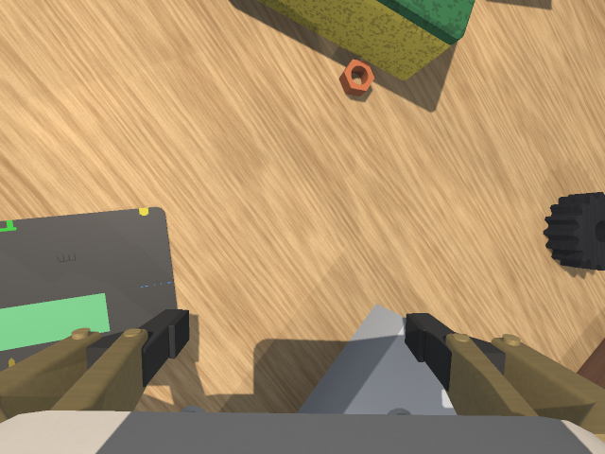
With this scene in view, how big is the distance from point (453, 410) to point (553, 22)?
214 millimetres

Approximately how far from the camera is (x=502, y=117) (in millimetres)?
169

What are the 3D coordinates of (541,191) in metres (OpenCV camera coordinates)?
(0.135, -0.020, 0.177)

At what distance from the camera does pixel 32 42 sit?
0.372 feet

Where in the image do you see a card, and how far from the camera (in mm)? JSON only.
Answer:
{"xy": [80, 277], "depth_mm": 117}

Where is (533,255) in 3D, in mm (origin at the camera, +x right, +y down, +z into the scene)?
(130, 16, 176)

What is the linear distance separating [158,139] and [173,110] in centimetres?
1.3

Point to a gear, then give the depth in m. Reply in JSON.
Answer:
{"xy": [578, 231], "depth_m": 0.163}

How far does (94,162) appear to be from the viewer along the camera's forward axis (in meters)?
0.119

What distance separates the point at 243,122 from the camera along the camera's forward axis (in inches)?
5.25

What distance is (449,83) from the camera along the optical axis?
0.160m

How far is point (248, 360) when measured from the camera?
135 millimetres

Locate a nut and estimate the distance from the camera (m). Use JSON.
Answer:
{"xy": [362, 74], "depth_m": 0.144}

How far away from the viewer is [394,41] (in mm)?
128

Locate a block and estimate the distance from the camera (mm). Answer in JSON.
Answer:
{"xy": [378, 375], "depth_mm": 121}

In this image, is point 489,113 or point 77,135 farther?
point 489,113

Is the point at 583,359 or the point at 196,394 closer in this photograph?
the point at 196,394

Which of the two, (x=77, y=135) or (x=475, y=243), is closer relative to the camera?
(x=77, y=135)

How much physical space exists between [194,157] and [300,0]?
75 millimetres

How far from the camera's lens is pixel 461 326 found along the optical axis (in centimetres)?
16.4

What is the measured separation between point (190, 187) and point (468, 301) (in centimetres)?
14.8
